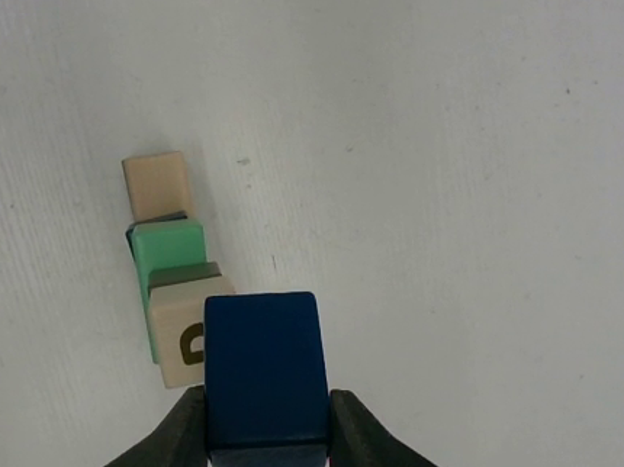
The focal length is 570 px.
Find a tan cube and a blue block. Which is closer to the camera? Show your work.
Tan cube: at (157, 179), depth ≈ 28.5 cm
Blue block: at (266, 389), depth ≈ 13.5 cm
Compare the depths: 13.5 < 28.5
Closer: blue block
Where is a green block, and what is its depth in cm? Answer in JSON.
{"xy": [163, 244], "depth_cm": 23.8}
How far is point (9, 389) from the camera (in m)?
0.342
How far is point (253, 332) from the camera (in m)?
0.142
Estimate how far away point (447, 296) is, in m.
0.375
